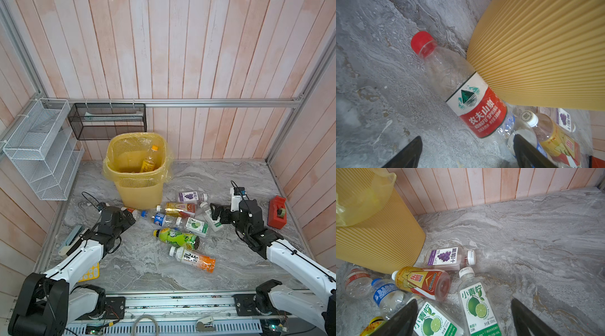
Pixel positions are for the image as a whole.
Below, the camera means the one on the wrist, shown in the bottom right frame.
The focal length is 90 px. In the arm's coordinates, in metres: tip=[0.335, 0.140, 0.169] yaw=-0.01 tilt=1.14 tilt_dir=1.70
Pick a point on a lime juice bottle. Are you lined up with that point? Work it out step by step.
Lime juice bottle: pixel (475, 306)
Spot straight below the gripper: (479, 314)
Gap right in the image ≈ -0.006 m
Gap up in the image ≈ 0.014 m
Image right, in the arm's axes = (cos(yaw), sin(yaw)) = (cos(-0.01), sin(-0.01)) = (1.000, -0.010)
Image up, in the arm's axes = (-sin(yaw), cos(yaw)) = (0.010, 1.000)
Move = gap right × image right + gap up × image up = -0.006 × (1.000, -0.010) + 0.014 × (0.010, 1.000) = (-0.006, 0.014) m
Target = tip + move = (0.335, 0.140) + (-0.006, 0.014) = (0.329, 0.154) m
Distance to move = √((-0.006)² + 0.014²) = 0.015 m
Lined up (within 0.02 m)? 0.015 < 0.02, so yes
